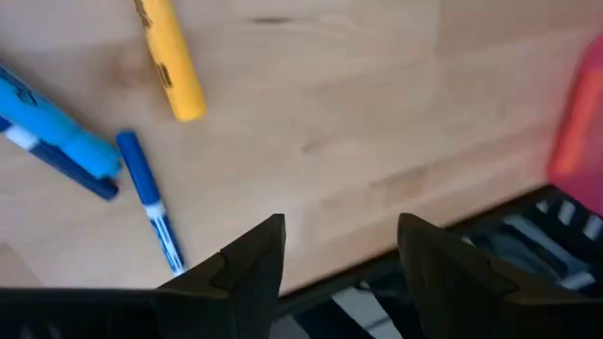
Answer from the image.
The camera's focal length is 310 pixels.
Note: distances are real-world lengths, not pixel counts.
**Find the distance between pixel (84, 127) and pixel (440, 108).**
Approx. 267 mm

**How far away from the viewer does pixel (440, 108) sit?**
Approx. 276 mm

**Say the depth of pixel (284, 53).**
Approx. 199 mm

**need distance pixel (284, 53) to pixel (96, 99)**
Approx. 111 mm

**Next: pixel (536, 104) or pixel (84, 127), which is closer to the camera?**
Pixel (84, 127)

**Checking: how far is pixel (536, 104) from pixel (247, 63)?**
Approx. 315 mm

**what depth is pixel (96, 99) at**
Approx. 168 mm

